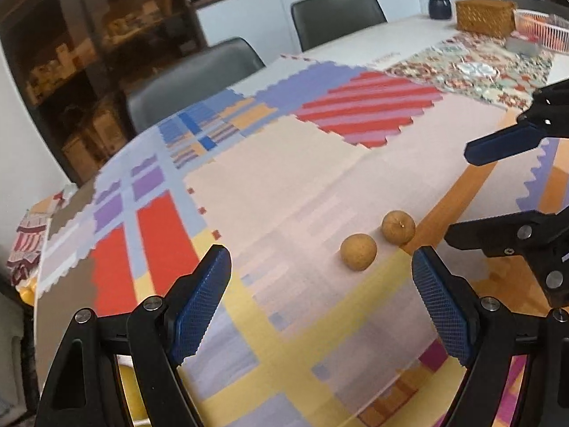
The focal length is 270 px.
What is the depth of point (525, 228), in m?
0.088
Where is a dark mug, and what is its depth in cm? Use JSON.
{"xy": [438, 5], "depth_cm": 75.6}
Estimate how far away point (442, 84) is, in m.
0.405
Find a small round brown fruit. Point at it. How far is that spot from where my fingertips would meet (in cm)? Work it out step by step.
Where the fingertips would meet: pixel (321, 247), depth ≈ 13.1 cm
Small round brown fruit: pixel (357, 250), depth ≈ 19.1 cm
Forward = object depth − fingertip depth = 19.1 − 13.1 = 6.0 cm
Right of the fingertips ≈ 2.6 cm
Down from the fingertips ≈ 1.8 cm
Distance = √(forward² + right² + down²) = √(6.0² + 2.6² + 1.8²) = 6.8 cm
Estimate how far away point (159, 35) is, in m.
0.972
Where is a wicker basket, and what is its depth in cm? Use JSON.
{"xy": [483, 16], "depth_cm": 57.0}
